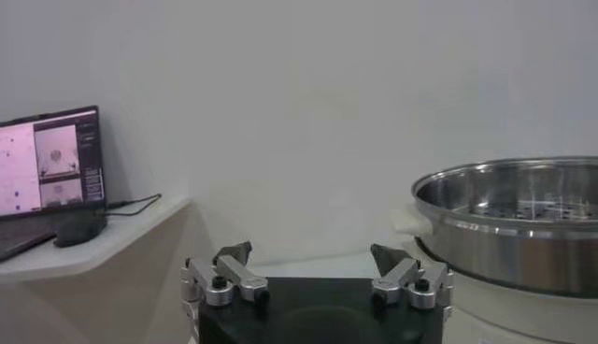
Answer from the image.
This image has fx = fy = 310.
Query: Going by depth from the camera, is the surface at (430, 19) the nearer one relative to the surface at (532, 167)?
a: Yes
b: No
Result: b
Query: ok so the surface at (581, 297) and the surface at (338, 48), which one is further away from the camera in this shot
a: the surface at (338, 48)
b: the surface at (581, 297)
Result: a
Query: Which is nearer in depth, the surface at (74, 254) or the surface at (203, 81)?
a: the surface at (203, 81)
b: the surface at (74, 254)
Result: b
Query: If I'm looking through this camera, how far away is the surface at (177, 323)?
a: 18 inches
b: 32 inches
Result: b
